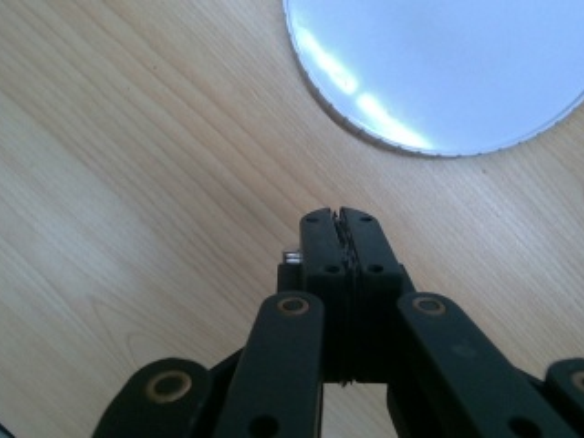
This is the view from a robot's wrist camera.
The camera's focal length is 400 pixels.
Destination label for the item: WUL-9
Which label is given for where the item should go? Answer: The item should go to WUL-9.
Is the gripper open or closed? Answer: closed
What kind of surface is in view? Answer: a light wood-grain surface
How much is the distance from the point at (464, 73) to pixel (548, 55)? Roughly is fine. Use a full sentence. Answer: The Euclidean distance from the point at (464, 73) to pixel (548, 55) measures 41 mm.
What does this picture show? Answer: A black two-fingered gripper points across a wood-grain surface toward a round, shiny, pale bluish-white object with a ridged edge.
